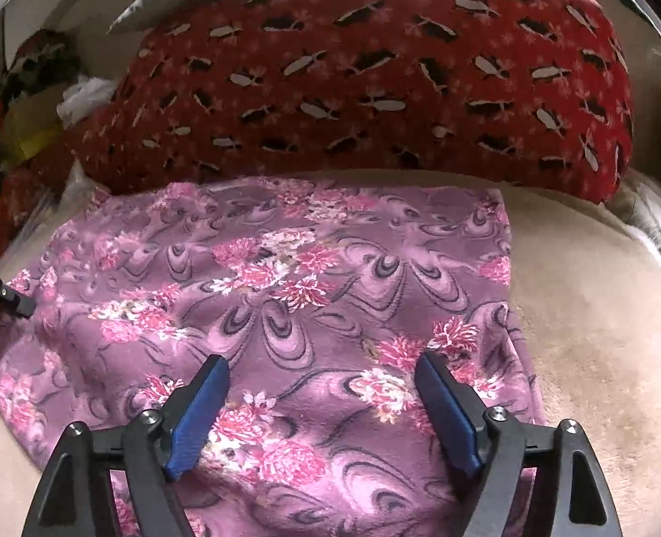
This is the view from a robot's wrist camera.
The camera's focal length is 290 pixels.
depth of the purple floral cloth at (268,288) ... 136 millimeters.
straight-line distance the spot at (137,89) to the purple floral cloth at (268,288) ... 452 millimeters.
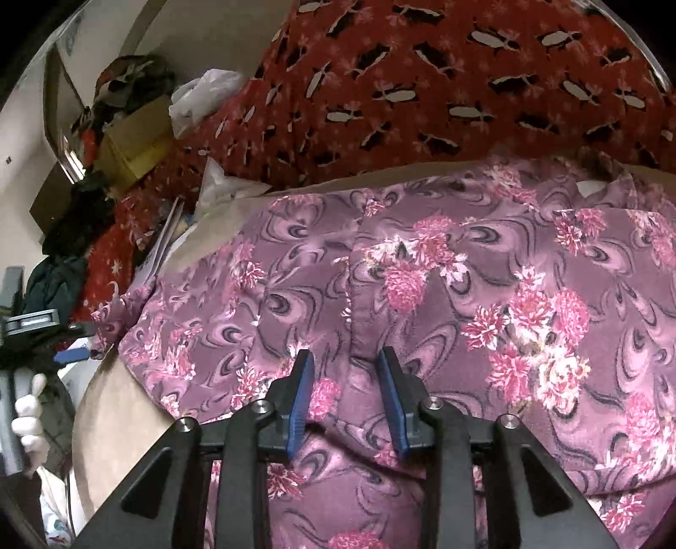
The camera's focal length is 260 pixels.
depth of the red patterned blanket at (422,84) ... 213 millimeters.
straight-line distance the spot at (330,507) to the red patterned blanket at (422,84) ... 348 millimeters.
